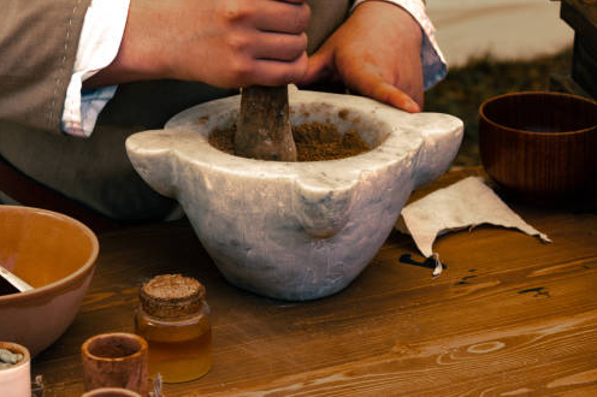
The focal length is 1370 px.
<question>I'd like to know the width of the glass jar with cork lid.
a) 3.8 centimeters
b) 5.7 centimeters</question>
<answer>b</answer>
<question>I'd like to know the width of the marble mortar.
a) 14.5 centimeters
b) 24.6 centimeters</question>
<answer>b</answer>
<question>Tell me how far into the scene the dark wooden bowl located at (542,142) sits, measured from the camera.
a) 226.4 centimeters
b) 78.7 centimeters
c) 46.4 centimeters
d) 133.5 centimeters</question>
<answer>d</answer>
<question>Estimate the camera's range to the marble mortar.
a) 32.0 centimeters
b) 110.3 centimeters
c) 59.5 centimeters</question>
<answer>b</answer>
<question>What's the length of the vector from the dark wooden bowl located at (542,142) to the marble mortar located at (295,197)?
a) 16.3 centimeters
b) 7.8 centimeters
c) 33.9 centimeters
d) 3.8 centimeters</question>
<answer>c</answer>
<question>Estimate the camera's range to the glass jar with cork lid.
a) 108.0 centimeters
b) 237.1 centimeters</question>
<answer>a</answer>
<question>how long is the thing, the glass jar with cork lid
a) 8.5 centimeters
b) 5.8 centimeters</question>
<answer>a</answer>
